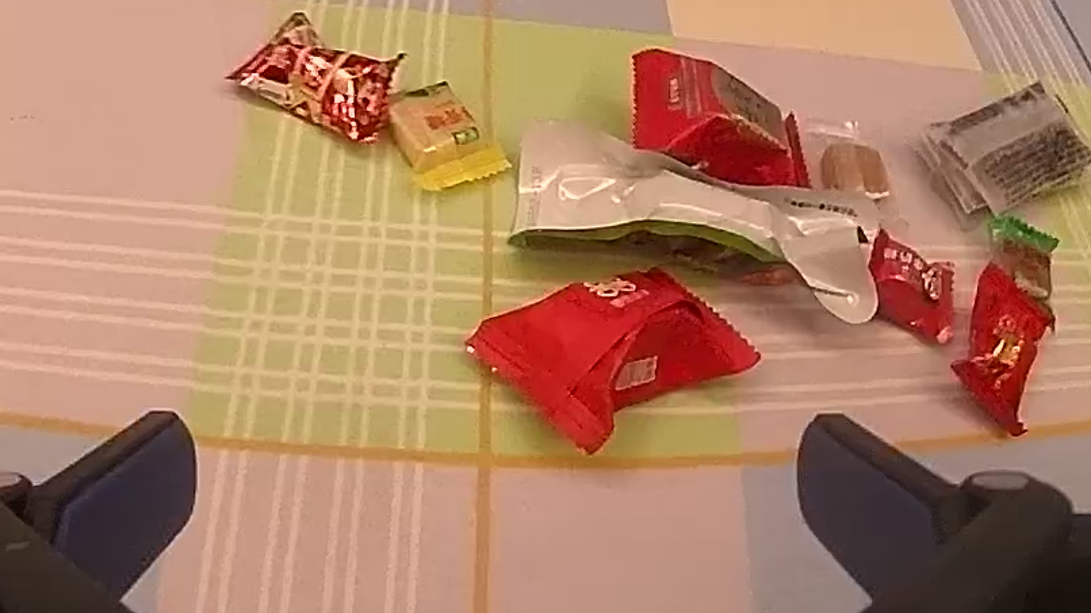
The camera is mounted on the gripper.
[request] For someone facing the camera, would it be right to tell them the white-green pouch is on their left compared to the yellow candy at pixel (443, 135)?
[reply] yes
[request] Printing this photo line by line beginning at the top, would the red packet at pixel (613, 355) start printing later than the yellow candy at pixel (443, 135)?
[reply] yes
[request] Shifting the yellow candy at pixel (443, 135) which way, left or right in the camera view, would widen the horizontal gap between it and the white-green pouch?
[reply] left
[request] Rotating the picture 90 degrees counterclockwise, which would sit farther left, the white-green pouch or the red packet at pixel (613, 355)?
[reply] the white-green pouch
